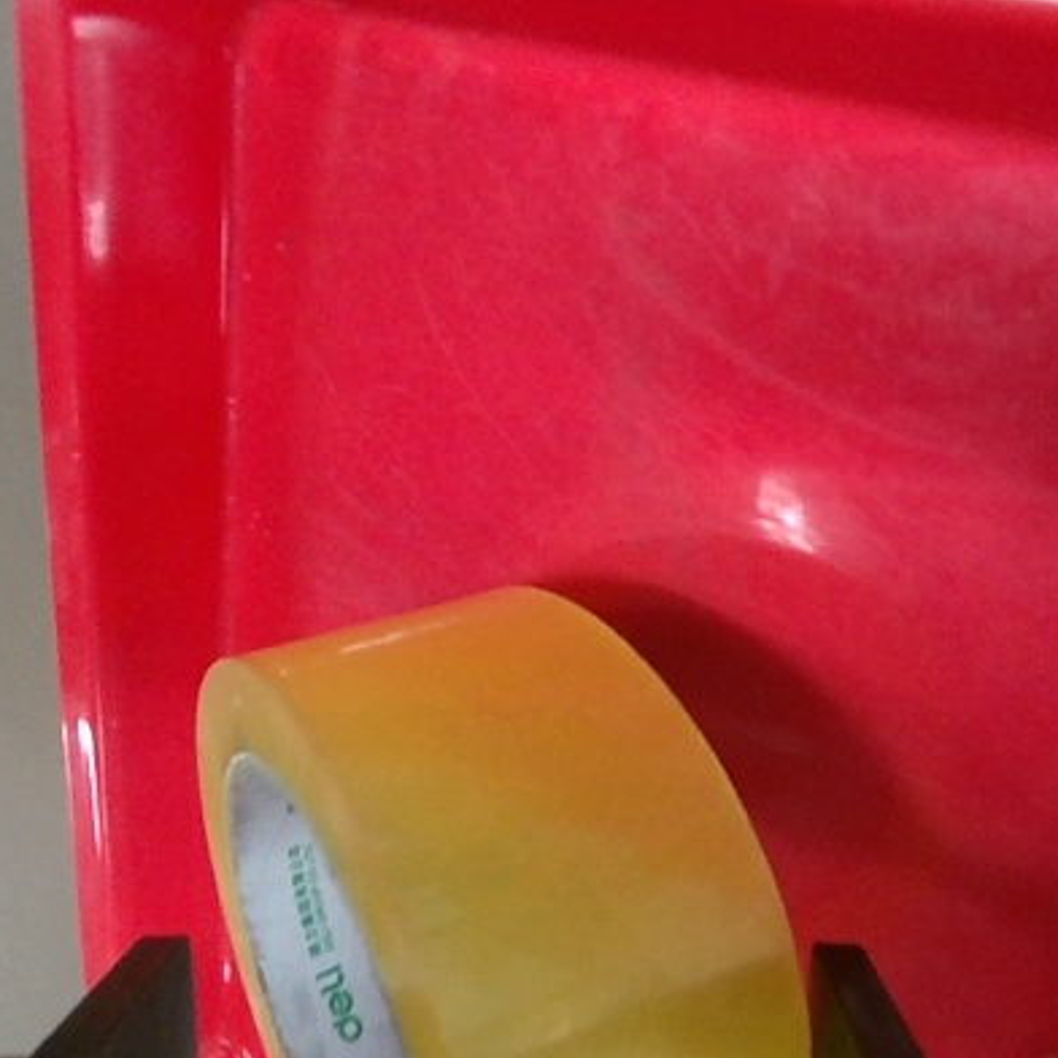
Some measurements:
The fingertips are 4.6 cm off the table.
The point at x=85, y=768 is 3.1 cm above the table.
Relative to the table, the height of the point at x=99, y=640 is 2.9 cm.
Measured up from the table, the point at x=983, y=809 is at 0.0 cm.
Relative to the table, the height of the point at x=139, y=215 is 1.9 cm.
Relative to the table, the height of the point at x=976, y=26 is 2.0 cm.
